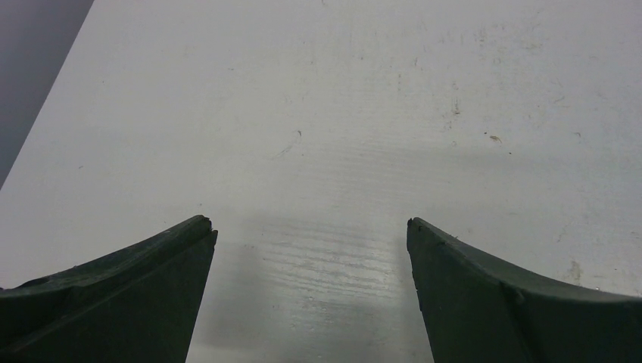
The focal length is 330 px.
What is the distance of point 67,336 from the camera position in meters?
0.07

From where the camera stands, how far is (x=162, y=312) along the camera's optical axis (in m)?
0.10

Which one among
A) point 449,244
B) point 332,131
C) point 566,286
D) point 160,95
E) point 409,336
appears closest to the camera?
point 566,286

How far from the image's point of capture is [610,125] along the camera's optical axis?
185mm

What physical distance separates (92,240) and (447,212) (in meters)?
0.21

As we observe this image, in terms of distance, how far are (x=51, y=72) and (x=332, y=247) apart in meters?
0.27

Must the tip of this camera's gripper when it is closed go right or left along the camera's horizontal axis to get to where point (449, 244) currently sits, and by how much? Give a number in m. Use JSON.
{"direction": "right", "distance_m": 0.047}

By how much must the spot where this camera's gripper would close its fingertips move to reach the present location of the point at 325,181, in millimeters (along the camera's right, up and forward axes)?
(9, 19, 43)

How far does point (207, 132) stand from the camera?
21.4 cm

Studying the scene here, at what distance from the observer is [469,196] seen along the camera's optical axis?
0.18 m

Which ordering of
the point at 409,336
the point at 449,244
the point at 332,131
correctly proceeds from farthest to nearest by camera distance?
the point at 332,131, the point at 409,336, the point at 449,244

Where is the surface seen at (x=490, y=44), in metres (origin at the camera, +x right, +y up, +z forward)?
(0.113, 0.093, 0.214)

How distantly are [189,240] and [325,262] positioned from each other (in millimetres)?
77

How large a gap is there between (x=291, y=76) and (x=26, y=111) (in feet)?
0.69

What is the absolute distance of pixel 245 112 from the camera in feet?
0.71

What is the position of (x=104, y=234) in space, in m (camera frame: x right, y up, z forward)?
(-0.130, -0.029, 0.197)

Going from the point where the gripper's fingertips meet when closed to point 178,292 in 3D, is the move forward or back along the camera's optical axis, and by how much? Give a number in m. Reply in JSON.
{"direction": "back", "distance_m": 0.035}

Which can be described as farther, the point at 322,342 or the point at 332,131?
the point at 332,131

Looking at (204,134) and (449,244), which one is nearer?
(449,244)

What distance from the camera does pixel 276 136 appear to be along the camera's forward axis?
207mm

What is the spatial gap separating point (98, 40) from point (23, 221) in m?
0.15

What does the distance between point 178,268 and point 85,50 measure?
0.784 ft

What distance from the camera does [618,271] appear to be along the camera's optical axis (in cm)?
15.8

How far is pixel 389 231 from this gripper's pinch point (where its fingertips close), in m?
0.05

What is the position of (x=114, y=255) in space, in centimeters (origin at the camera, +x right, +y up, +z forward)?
(-6.0, -2.1, 9.5)

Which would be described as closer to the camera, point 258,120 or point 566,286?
point 566,286

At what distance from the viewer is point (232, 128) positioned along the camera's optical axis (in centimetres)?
21.3
